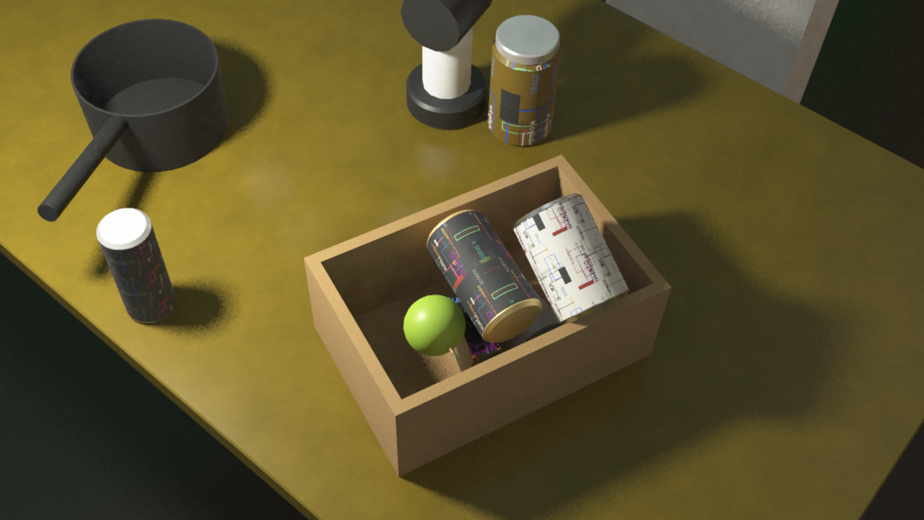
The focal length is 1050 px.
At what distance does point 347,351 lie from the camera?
100.8 centimetres

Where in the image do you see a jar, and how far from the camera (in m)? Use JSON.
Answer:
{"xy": [523, 79], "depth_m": 1.202}

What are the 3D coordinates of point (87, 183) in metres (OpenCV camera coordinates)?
(-0.444, -0.090, 1.240)

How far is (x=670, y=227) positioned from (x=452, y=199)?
29.0 cm

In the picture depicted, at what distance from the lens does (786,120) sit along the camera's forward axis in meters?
1.334

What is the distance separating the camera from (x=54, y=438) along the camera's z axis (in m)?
2.071

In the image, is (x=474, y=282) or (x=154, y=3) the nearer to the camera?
(x=474, y=282)

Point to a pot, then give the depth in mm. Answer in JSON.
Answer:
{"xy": [142, 85], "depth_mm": 1339}

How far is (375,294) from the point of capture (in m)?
1.114

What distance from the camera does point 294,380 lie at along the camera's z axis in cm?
108.1

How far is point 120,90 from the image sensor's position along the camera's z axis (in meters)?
1.329

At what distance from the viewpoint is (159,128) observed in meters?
1.197

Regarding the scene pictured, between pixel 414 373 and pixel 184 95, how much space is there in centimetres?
50.8

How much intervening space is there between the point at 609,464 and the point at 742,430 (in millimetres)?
144

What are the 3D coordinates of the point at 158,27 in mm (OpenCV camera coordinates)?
(-374, -286, 1287)

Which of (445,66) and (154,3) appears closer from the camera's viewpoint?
(445,66)

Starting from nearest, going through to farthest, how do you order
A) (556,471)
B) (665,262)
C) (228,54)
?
(556,471), (665,262), (228,54)

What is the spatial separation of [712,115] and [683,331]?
1.118 feet

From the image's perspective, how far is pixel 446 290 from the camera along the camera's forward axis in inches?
45.37
